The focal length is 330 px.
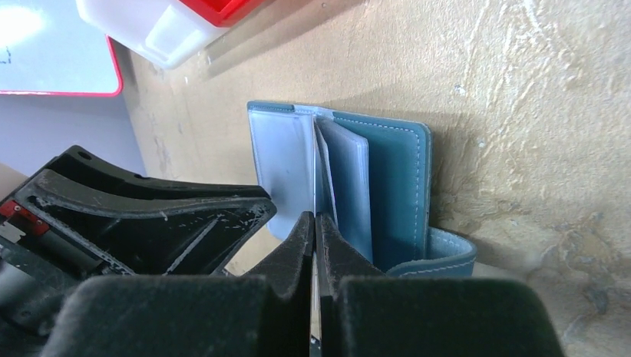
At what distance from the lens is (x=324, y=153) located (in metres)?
0.15

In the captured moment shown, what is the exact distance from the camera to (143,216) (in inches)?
6.78

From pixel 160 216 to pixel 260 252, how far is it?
0.470 ft

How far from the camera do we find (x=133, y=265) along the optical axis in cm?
17.8

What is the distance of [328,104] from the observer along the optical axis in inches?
6.81

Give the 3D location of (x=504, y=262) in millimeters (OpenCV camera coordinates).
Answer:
(69, 31, 119)

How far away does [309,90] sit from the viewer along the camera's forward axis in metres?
0.18

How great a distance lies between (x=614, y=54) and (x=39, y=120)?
2.675 ft

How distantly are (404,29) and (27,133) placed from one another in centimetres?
75.9

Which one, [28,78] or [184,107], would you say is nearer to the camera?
[184,107]

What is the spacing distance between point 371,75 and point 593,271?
10.5 cm

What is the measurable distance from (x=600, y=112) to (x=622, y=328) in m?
0.06

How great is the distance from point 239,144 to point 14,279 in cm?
16.2

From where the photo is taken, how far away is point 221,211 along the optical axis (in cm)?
19.4

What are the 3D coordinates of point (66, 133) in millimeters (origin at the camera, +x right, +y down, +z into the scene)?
(-490, -88, 655)

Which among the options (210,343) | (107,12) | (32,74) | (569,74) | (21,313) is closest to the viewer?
(210,343)

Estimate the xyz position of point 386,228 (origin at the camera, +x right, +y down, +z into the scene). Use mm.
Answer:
(30, 21, 138)

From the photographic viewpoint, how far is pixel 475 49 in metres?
0.11

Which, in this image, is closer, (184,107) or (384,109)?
(384,109)

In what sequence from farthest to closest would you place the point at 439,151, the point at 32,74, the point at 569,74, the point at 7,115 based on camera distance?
the point at 7,115, the point at 32,74, the point at 439,151, the point at 569,74

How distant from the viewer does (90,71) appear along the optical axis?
50.6cm

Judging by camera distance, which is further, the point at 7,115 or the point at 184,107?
the point at 7,115

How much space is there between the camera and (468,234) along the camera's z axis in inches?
5.04
